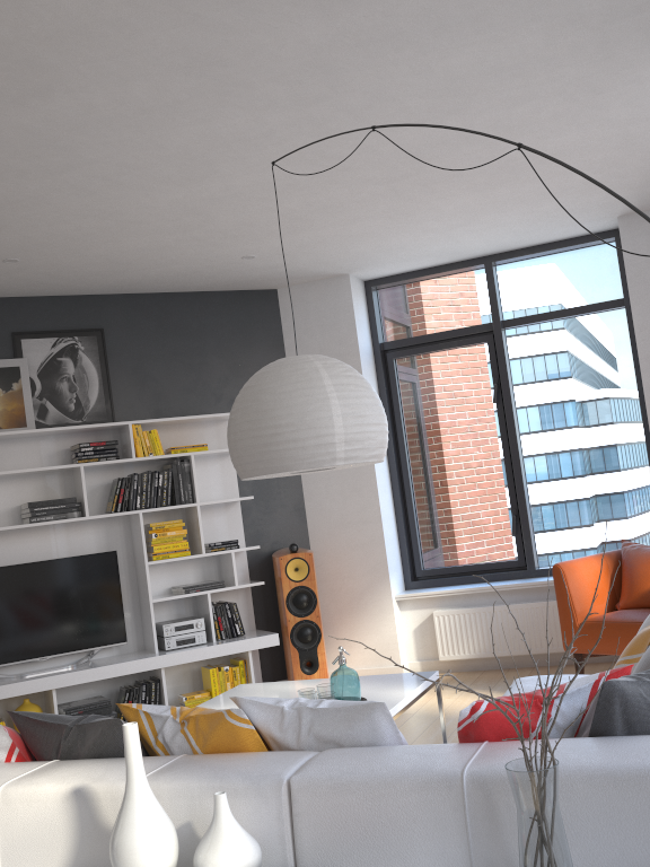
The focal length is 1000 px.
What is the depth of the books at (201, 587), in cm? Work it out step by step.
Edge pixels: (170, 591), (225, 584)
Actual span: about 38.3 cm
Span in pixels = sqrt((225 - 170)^2 + (591 - 584)^2) = 55 px
Distance = focal length * actual span / span in pixels = 1000 * 38.3 / 55 = 696.4 cm
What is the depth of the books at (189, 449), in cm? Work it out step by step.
Edge pixels: (167, 451), (208, 446)
Actual span: about 29.0 cm
Span in pixels = sqrt((208 - 167)^2 + (451 - 446)^2) = 41 px
Distance = focal length * actual span / span in pixels = 1000 * 29.0 / 41 = 707.3 cm
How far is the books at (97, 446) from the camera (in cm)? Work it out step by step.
Edge pixels: (70, 448), (118, 444)
Actual span: about 32.3 cm
Span in pixels = sqrt((118 - 70)^2 + (448 - 444)^2) = 48 px
Distance = focal length * actual span / span in pixels = 1000 * 32.3 / 48 = 672.9 cm
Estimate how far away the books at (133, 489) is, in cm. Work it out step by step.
Edge pixels: (134, 473), (133, 510)
Actual span: about 25.3 cm
Span in pixels = sqrt((134 - 133)^2 + (510 - 473)^2) = 37 px
Distance = focal length * actual span / span in pixels = 1000 * 25.3 / 37 = 683.8 cm
